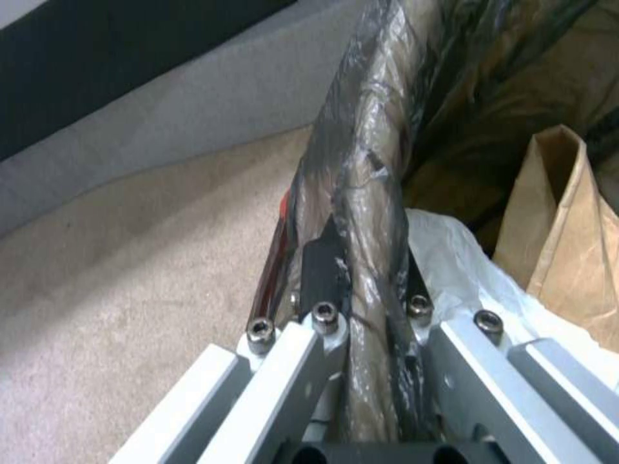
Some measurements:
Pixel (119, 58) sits 49.3cm from the camera.
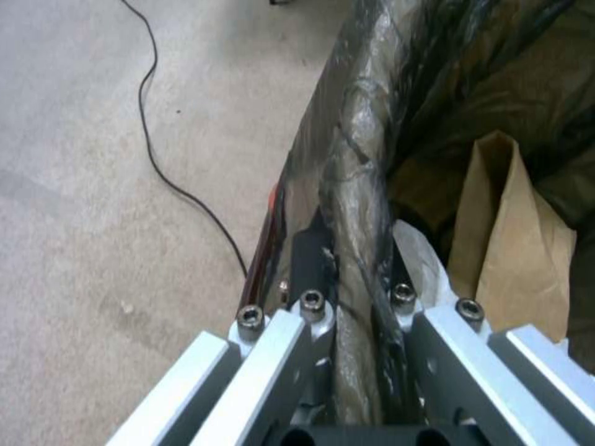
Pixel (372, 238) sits 10.7cm from the camera.
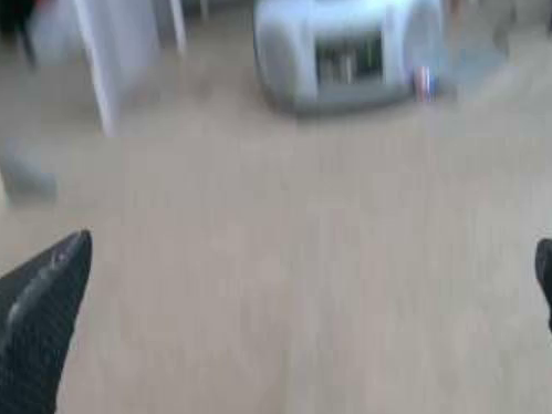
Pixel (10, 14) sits 329.3cm from the camera.
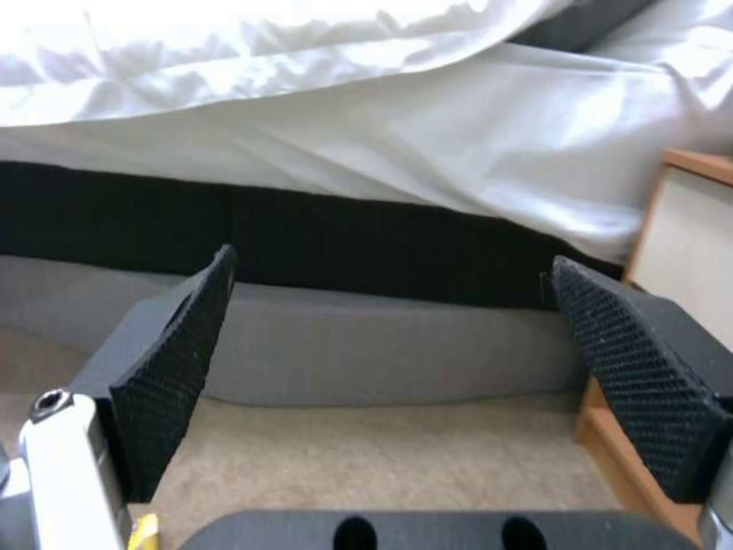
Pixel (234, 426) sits 64.9cm from the camera.
